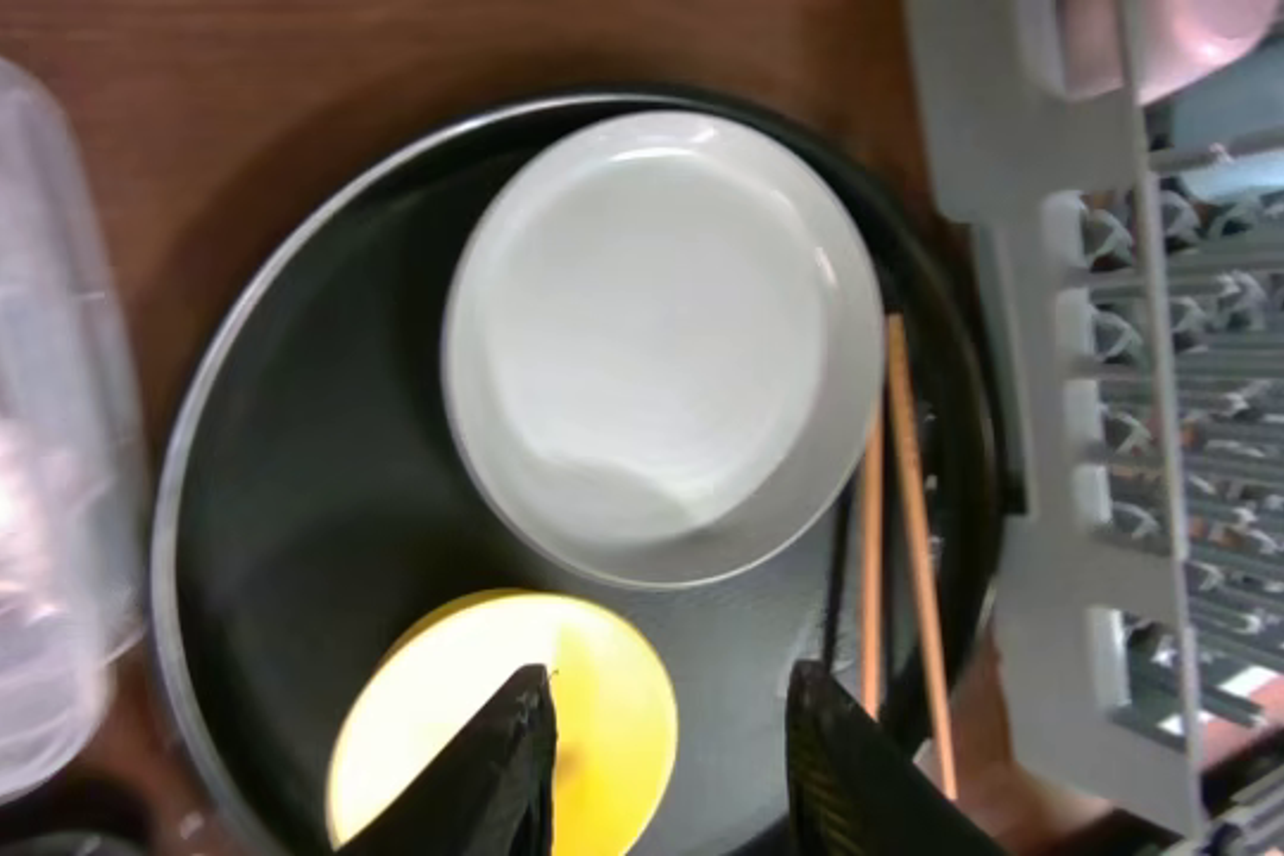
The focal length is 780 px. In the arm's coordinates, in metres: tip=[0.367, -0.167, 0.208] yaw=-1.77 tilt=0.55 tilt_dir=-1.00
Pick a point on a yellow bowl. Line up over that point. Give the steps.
Yellow bowl: pixel (403, 714)
Where the gripper would land: (444, 470)
Gap right in the picture ≈ -0.017 m
Gap up in the picture ≈ -0.090 m
Picture right, in the arm's axes = (cos(yaw), sin(yaw)) = (cos(-1.77), sin(-1.77)) = (-0.198, -0.980)
Picture up, in the arm's axes = (-sin(yaw), cos(yaw)) = (0.980, -0.198)
Move = gap right × picture right + gap up × picture up = -0.017 × (-0.198, -0.980) + (-0.090) × (0.980, -0.198) = (-0.085, 0.034) m
Goal = tip + move = (0.367, -0.167) + (-0.085, 0.034) = (0.282, -0.133) m
Length of the move = √((-0.085)² + 0.034²) = 0.092 m
Lined up before moving (within 0.02 m)? 0.092 ≥ 0.02, so no
